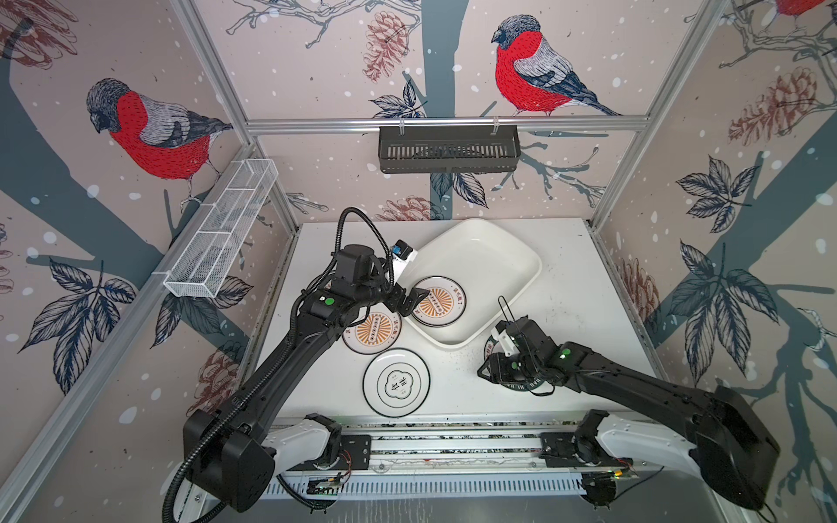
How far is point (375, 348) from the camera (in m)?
0.901
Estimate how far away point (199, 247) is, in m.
0.732
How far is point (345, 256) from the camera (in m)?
0.571
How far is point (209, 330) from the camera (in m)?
0.821
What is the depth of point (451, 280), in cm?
103.6
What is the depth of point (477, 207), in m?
1.227
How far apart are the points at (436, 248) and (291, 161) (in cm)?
57.1
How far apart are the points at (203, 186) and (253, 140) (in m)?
0.231
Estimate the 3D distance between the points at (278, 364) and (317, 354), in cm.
6.6
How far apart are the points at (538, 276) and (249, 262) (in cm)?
90.4
